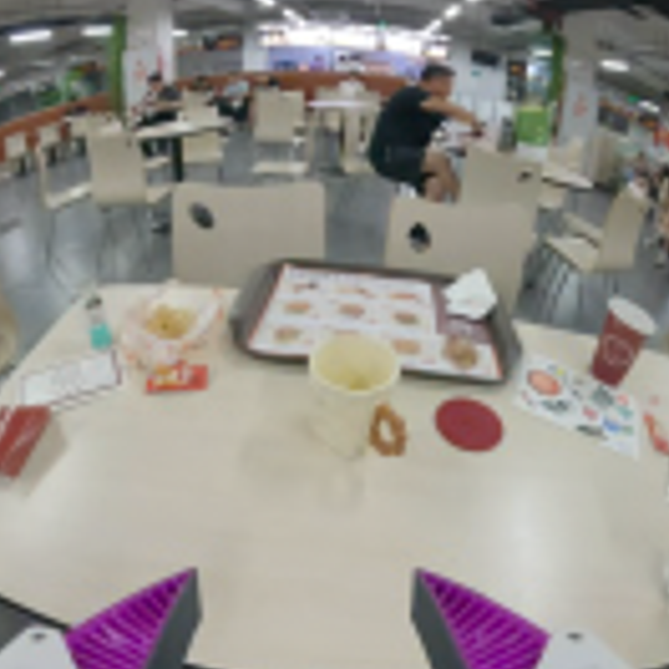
- lens-to-light-coloured cup distance (centimeters): 49.3
- shallower of the point at <352, 580> and the tray seen at <377, 321>: point at <352, 580>
- pale tabletop pixel: <250, 534>
- the point at <570, 281> z distance from camera (centimeters): 282.9
